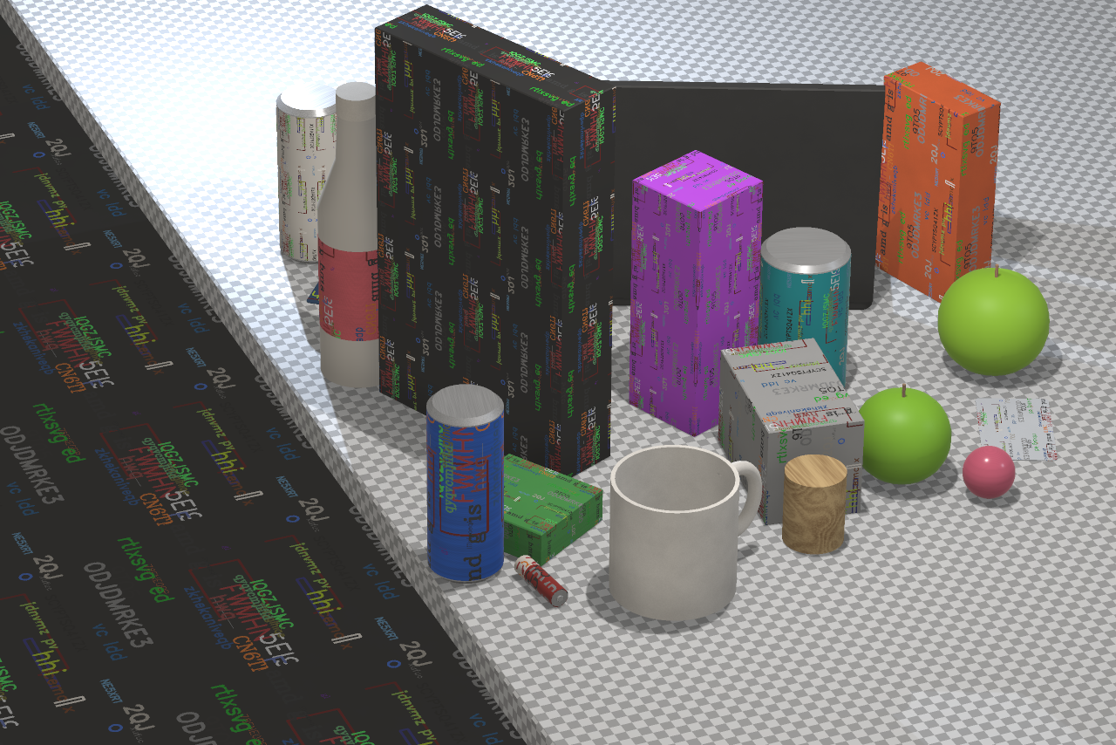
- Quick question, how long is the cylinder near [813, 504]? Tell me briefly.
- Looks like 0.07 m.
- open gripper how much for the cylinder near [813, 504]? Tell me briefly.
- I'd say 0.04 m.
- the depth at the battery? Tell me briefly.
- Estimated at 3.24 m.
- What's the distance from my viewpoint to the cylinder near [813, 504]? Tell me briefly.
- It's 3.27 m away.
